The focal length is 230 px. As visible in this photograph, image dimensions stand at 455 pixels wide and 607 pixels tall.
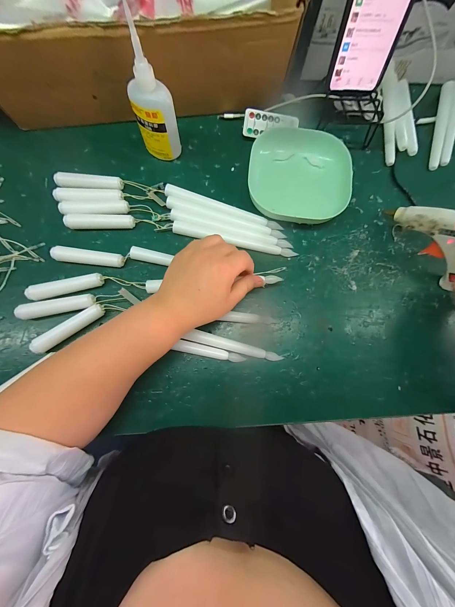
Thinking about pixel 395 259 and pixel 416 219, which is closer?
pixel 416 219

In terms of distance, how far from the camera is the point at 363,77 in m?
0.319

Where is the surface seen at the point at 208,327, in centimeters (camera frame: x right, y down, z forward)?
(-2.5, 3.1, 30.5)

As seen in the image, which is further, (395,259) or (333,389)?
(395,259)

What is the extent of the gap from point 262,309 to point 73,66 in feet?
1.313

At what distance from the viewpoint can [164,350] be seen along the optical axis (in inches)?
9.78

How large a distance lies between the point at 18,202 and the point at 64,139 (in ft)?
0.404

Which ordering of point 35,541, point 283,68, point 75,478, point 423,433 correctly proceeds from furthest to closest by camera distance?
point 423,433 > point 283,68 > point 75,478 > point 35,541

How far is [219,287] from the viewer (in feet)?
0.771

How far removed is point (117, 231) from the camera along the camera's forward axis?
1.081 ft

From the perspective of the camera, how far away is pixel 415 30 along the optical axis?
0.338 meters

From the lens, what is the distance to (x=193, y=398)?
0.288m

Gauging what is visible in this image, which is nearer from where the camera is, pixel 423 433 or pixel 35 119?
pixel 35 119

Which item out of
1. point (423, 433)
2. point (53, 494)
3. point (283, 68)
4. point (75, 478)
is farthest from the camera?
point (423, 433)

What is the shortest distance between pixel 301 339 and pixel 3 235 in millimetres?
438

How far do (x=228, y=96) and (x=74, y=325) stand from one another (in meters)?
0.395

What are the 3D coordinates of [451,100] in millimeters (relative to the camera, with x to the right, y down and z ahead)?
(360, -327, 370)

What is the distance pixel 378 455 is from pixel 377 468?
1.9 cm

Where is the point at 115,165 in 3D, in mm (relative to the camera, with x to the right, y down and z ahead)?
(-173, -215, 357)

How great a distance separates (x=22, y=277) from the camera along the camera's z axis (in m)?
0.315

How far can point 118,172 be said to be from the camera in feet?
1.156

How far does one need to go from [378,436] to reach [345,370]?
1.766 ft

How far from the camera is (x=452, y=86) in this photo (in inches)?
14.76
